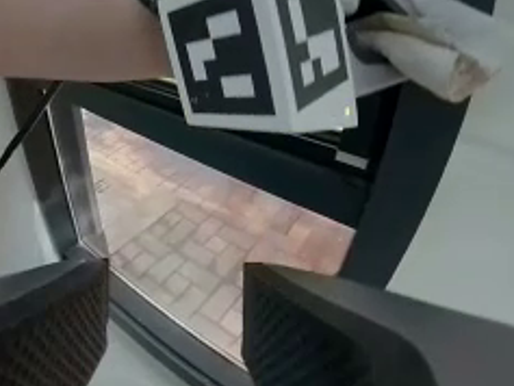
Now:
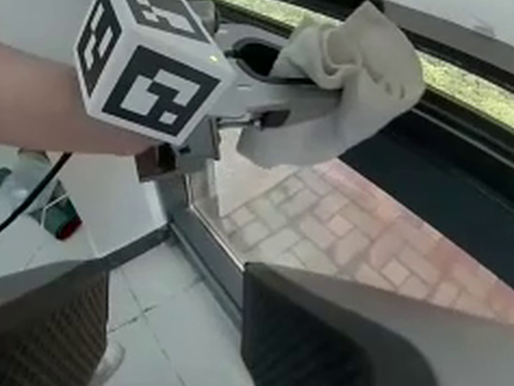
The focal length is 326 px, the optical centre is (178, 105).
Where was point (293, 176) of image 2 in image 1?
[173, 210]
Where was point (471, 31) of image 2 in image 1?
hidden
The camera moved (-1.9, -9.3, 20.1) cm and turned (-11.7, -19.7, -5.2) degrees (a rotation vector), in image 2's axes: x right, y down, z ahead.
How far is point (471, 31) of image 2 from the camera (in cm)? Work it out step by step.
Same point in image 1: hidden, so can't triangulate
Estimated depth ≈ 24.6 cm
